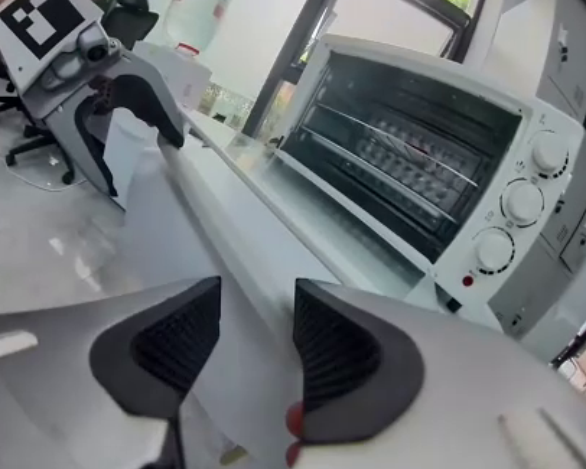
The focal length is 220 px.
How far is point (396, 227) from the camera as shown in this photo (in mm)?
308

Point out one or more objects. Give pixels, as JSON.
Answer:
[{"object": "white bar", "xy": [218, 231]}]

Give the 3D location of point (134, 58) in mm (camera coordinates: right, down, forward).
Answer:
(-149, -161, 129)

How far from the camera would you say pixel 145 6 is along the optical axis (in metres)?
0.614

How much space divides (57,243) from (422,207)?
1129 millimetres

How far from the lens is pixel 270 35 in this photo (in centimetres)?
94.9

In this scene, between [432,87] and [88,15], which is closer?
[88,15]

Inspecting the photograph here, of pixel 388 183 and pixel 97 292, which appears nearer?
pixel 388 183

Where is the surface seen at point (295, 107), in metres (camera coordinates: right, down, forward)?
(0.010, -0.228, 0.355)

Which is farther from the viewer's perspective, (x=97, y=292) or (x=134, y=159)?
(x=134, y=159)

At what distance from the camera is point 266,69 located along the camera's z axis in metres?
1.058

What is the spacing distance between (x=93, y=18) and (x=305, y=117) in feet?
1.164

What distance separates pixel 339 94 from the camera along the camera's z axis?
354 millimetres

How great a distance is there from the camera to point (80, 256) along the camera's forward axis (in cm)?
63.3

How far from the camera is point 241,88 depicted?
3.735 feet

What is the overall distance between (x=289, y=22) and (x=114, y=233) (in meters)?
1.497

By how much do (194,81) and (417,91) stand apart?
912 millimetres

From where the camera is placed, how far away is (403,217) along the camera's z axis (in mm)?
312
